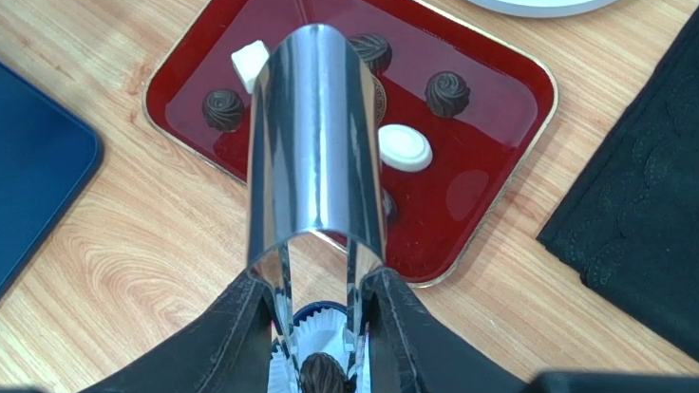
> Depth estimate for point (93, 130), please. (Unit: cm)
about 42.3 centimeters
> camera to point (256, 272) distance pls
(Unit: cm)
about 12.7 centimeters
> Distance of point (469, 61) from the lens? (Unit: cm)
about 41.3 centimeters
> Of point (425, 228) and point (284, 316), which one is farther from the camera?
point (425, 228)
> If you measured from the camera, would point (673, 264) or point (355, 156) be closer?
point (355, 156)
